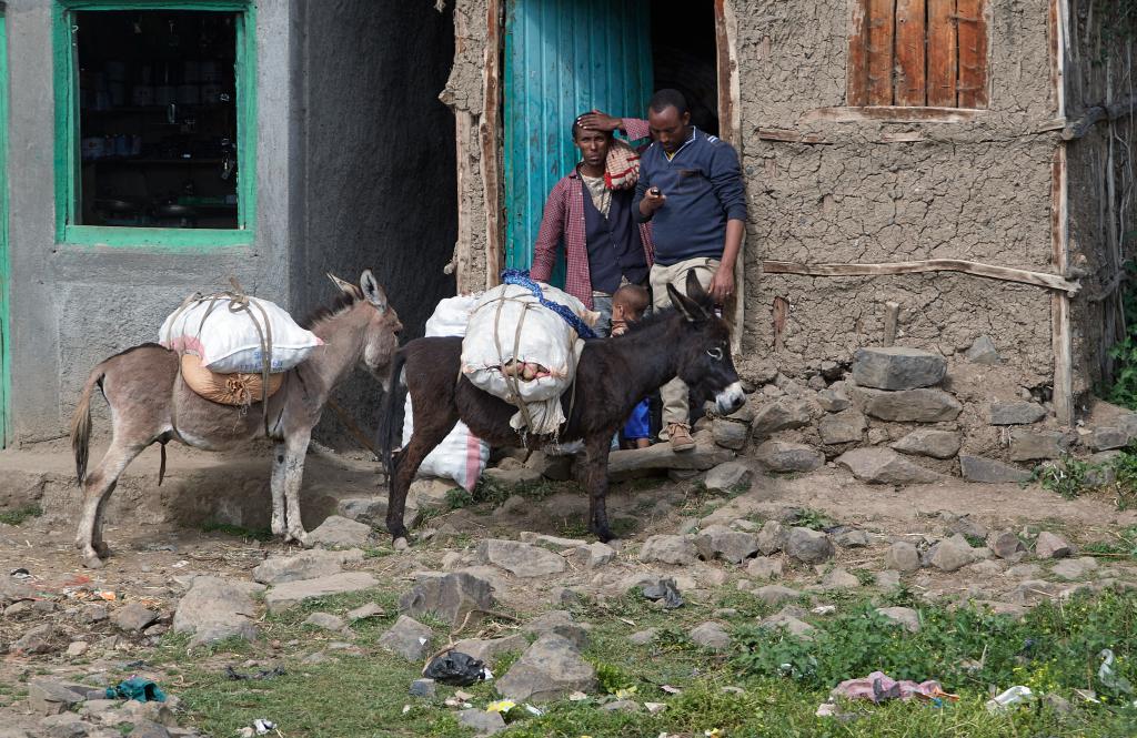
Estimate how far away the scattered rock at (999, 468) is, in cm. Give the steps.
Endpoints: (959, 466), (1032, 475)
Real size ≈ 40.0 cm
Size in the image = √((1032 − 959)² + (475 − 466)²) = 74 px
Focal length ≈ 2880 px
Depth = focal length × real size / size in the image = 2880 × 40.0 / 74 = 1556.8 cm
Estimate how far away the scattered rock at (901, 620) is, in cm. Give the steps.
Endpoints: (876, 609), (920, 624)
Real size ≈ 17.8 cm
Size in the image = √((920 − 876)² + (624 − 609)²) = 46 px
Depth = focal length × real size / size in the image = 2880 × 17.8 / 46 = 1114.4 cm
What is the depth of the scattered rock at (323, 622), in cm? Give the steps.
Endpoints: (307, 616), (346, 627)
Real size ≈ 16.6 cm
Size in the image = √((346 − 307)² + (627 − 616)²) = 41 px
Depth = focal length × real size / size in the image = 2880 × 16.6 / 41 = 1166.0 cm
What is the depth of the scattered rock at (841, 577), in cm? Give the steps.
Endpoints: (822, 578), (859, 581)
Real size ≈ 16.7 cm
Size in the image = √((859 − 822)² + (581 − 578)²) = 37 px
Depth = focal length × real size / size in the image = 2880 × 16.7 / 37 = 1299.9 cm
